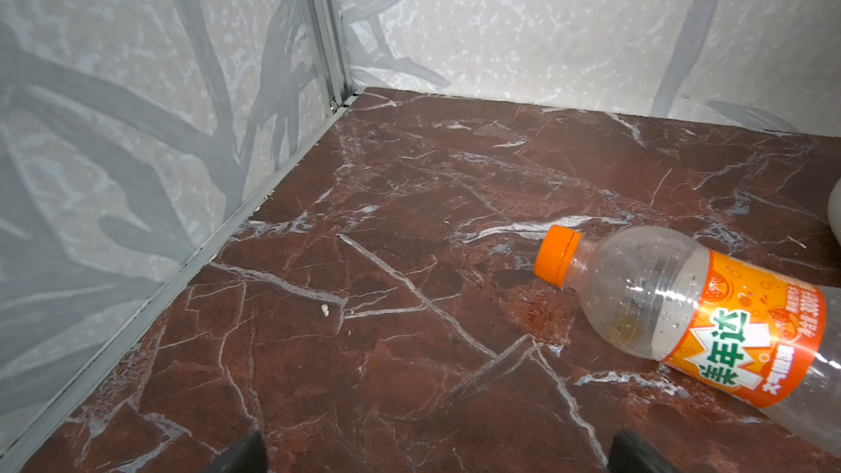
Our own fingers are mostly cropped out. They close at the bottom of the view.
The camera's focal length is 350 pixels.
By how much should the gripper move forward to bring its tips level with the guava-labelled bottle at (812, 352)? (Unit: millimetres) ~43 millimetres.
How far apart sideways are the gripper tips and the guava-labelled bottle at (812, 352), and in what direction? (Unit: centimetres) 15 centimetres right.
